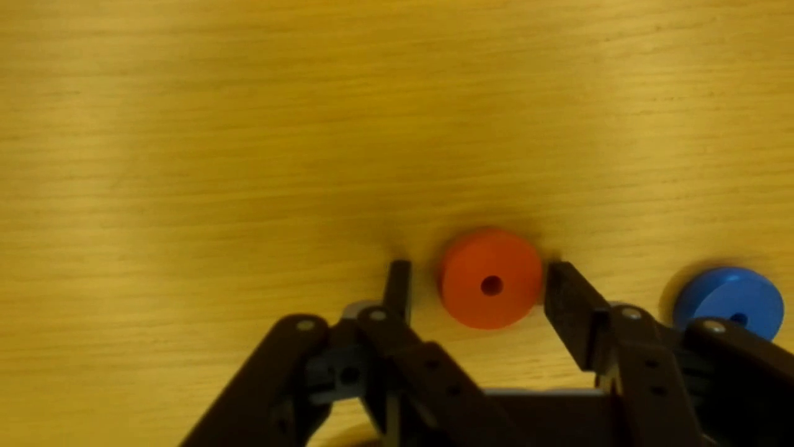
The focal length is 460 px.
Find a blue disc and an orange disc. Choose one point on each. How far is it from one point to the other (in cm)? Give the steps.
Blue disc: pixel (729, 293), depth ≈ 16.6 cm
Orange disc: pixel (492, 266), depth ≈ 15.7 cm
Offset across the image ≈ 8.9 cm
Depth offset = 16.6 − 15.7 = 0.9 cm
Straight-line distance = √(offset across the image² + depth offset²) = √(8.9² + 0.9²) = 8.9 cm
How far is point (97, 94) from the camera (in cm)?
14.0
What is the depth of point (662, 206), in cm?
16.3
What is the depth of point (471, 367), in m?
0.180
